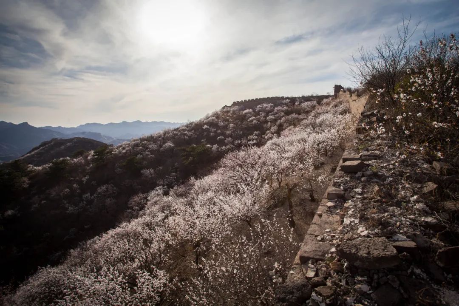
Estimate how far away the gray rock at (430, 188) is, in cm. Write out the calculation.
Edge pixels: (421, 188), (437, 188)
Real size ≈ 30.1 cm
Size in the image = 437 - 421 = 16 px
Focal length ≈ 190 px
Distance = focal length * real size / size in the image = 190 * 30.1 / 16 = 357.4 cm
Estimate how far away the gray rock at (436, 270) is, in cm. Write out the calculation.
Edge pixels: (429, 262), (442, 281)
Real size ≈ 29.6 cm
Size in the image = sqrt((442 - 429)^2 + (281 - 262)^2) = 23 px
Distance = focal length * real size / size in the image = 190 * 29.6 / 23 = 244.5 cm
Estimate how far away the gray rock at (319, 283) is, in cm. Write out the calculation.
Edge pixels: (310, 283), (325, 280)
Real size ≈ 24.7 cm
Size in the image = sqrt((325 - 310)^2 + (283 - 280)^2) = 15 px
Distance = focal length * real size / size in the image = 190 * 24.7 / 15 = 312.9 cm
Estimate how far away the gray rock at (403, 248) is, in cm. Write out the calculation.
Edge pixels: (391, 245), (417, 245)
Real size ≈ 36.3 cm
Size in the image = 417 - 391 = 26 px
Distance = focal length * real size / size in the image = 190 * 36.3 / 26 = 265.3 cm
